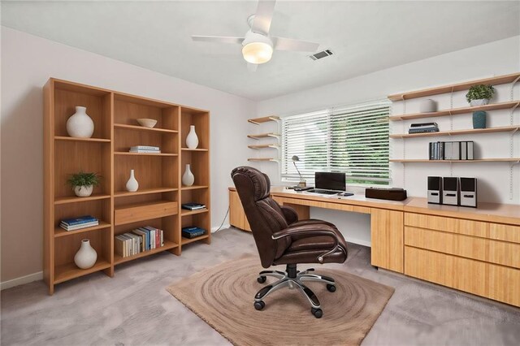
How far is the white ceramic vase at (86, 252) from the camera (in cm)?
243.2
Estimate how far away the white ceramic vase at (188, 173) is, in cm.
345.5
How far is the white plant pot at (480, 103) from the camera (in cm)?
246.7
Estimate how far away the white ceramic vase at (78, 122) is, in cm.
240.6
